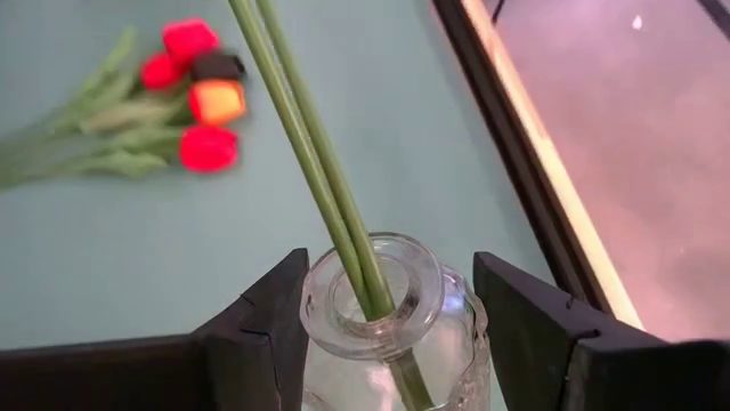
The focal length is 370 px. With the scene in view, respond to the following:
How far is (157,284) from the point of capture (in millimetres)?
290

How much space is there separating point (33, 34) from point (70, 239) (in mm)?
253

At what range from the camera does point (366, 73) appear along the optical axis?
0.34 metres

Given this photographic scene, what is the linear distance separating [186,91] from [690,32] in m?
1.74

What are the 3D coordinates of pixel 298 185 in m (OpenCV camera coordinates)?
(-0.062, -0.017, 0.311)

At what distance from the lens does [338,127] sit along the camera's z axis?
1.073 feet

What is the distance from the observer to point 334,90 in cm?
34.1

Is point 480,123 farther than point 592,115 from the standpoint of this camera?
No

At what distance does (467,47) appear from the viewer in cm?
33.5

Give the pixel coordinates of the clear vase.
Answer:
(392, 308)

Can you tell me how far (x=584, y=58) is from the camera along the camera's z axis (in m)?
1.32

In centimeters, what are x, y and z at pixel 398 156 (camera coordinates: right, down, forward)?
(2.2, -4.1, 31.2)

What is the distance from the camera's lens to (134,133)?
0.32m

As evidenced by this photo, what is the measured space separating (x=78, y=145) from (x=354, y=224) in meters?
0.37

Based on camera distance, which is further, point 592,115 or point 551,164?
point 592,115

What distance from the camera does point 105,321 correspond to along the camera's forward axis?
0.927ft

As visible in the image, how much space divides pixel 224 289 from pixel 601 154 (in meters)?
1.27

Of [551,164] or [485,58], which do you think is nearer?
[551,164]
